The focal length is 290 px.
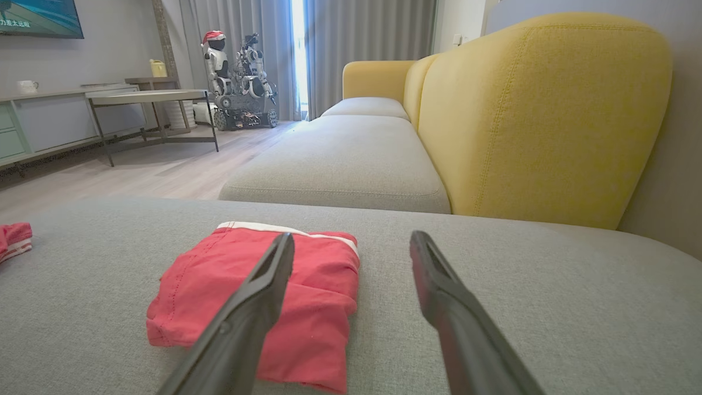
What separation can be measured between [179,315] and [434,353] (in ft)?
0.623

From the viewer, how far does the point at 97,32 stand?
8.057ft

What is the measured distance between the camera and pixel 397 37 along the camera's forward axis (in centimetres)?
343.0

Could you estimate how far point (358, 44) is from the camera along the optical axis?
3496 mm

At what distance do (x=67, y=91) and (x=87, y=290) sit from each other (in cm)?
250.7

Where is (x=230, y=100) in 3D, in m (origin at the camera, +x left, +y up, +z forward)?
(1.361, 1.091, 3.290)

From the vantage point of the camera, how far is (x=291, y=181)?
0.680 metres

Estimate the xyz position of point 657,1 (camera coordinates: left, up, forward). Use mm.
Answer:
(-580, 373, 531)

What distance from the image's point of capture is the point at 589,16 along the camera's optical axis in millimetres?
480

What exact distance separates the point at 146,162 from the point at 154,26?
196.0 centimetres

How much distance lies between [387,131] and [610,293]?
0.960m

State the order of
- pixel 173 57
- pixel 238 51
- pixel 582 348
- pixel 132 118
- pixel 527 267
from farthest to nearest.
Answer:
1. pixel 238 51
2. pixel 173 57
3. pixel 132 118
4. pixel 527 267
5. pixel 582 348

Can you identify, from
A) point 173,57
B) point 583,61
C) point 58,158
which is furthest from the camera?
point 173,57

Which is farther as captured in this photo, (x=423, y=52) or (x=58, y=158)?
(x=423, y=52)

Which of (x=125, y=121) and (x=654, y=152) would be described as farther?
(x=125, y=121)

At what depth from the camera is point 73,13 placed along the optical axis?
7.147 ft

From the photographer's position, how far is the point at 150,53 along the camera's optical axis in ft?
10.021

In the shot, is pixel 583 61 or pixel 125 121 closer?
pixel 583 61

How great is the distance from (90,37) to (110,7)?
0.387m

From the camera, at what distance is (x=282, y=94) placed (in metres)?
3.754

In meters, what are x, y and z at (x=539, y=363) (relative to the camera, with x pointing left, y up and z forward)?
(-0.140, -0.123, 0.203)

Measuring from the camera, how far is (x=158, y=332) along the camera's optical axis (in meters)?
0.193

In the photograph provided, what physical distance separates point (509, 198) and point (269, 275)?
0.581 metres
